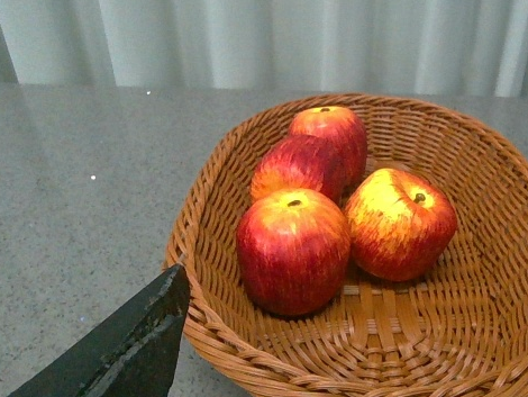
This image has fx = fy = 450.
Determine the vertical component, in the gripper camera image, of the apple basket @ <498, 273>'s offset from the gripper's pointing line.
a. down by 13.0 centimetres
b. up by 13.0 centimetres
a.

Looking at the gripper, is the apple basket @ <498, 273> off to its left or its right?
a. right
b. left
a.

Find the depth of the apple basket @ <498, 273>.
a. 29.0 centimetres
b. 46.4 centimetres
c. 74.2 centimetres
a.

